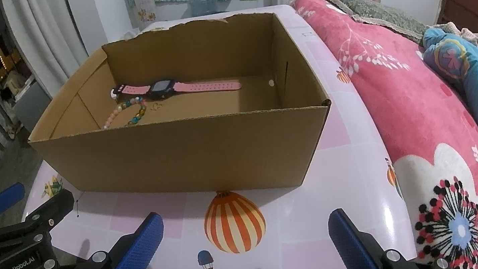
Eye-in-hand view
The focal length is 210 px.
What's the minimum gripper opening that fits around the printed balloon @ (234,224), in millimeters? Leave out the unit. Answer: 63
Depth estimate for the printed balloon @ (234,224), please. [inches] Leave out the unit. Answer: 7.7
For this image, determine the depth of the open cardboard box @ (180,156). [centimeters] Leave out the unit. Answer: 15.8
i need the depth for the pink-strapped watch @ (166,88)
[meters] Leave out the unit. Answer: 0.308
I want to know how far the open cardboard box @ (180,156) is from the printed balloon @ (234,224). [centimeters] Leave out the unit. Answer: 8.7
